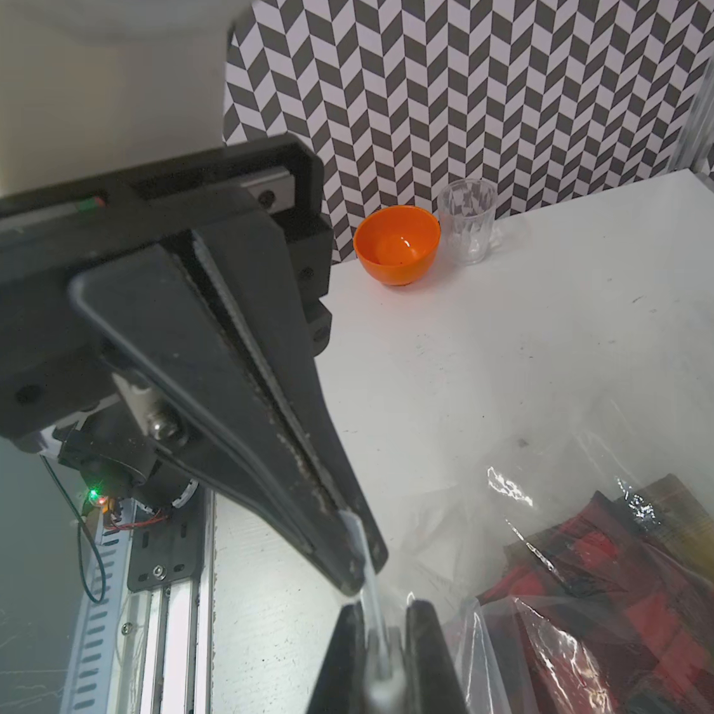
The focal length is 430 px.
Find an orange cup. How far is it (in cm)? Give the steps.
Pixel: (398, 232)
Endpoints: (353, 245), (438, 245)
Apparent span = 438 − 353 = 85 px
Real span ≈ 11.5 cm
Distance from the camera = focal length × real span / apparent span = 430 × 11.5 / 85 = 58.2 cm
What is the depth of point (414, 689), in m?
0.065
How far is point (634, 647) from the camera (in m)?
0.318
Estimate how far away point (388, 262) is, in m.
0.602
